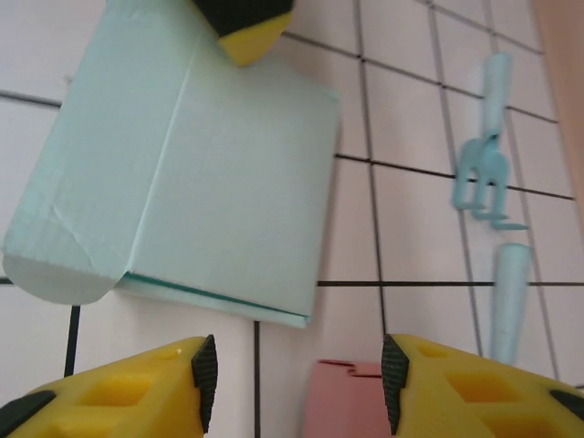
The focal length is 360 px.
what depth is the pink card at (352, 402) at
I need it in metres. 0.195 metres.
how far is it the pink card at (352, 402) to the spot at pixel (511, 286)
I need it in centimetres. 19.3 centimetres.
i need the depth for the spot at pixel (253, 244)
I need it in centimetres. 20.1 centimetres.
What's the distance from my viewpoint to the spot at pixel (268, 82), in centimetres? 21.6 centimetres.
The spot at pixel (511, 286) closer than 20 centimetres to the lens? No.
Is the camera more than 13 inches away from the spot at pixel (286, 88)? No.
